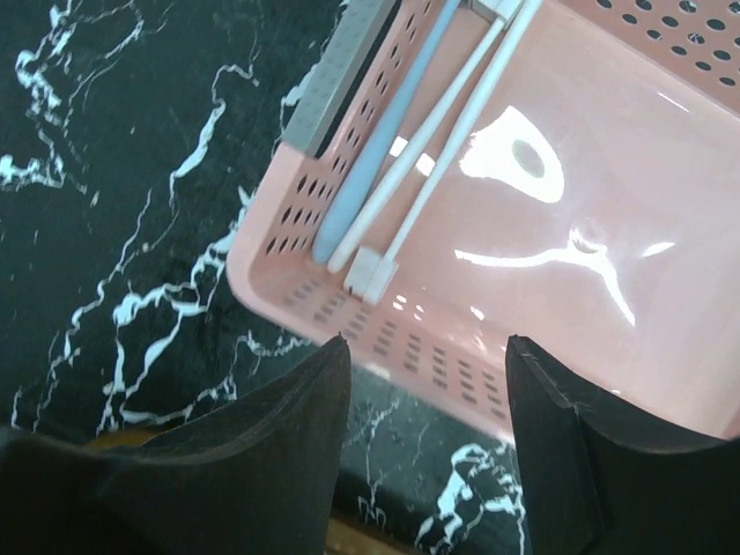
[request] Quick one: is the toothbrush near (361, 176) leftward of the tool tip? (yes/no)
[reply] yes
[request] Left or right: which way must the jaws travel to line up with the tray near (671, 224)?
[reply] right
[request] How far in the gripper's pointing direction does the tray lie beyond the fingertips, in centimeters? Leave out the unit.
[reply] 12
[request] how far ahead along the gripper direction is the toothbrush near (361, 176)
[centimeters] Leave out the unit.
[reply] 13
